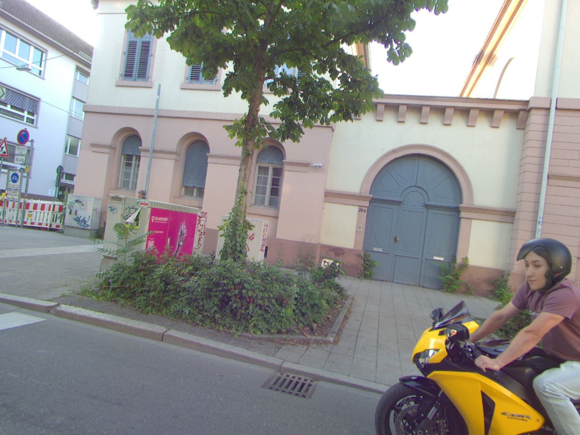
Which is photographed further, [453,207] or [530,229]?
[453,207]

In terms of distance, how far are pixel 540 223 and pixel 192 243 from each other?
8.95 m

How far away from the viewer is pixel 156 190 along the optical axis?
41.3ft

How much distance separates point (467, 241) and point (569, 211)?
2601mm

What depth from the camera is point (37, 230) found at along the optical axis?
46.5 feet

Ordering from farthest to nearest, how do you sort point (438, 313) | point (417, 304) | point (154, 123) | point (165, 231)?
point (154, 123)
point (417, 304)
point (438, 313)
point (165, 231)

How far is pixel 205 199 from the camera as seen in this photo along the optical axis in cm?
1207

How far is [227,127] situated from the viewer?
5624 millimetres

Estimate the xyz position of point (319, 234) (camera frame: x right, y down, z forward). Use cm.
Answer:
(94, 52, 1123)

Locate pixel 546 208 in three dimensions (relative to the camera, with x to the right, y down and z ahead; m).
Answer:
(6.93, -0.23, 9.45)

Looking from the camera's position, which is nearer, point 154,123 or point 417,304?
point 417,304

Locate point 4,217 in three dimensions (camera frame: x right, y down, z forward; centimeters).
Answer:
(-1253, 1, 1619)

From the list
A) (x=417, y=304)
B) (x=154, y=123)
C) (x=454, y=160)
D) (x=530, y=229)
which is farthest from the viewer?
(x=154, y=123)

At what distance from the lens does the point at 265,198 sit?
40.2 ft

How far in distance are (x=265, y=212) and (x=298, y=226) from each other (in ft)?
4.18

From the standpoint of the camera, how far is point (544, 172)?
9.46 metres

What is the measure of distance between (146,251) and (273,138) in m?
2.71

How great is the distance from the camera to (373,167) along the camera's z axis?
11.1 metres

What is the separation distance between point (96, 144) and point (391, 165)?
10.4m

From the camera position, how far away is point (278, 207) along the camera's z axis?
38.3 feet

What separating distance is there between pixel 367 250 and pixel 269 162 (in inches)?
167

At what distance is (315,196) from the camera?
437 inches

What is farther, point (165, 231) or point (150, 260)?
point (165, 231)
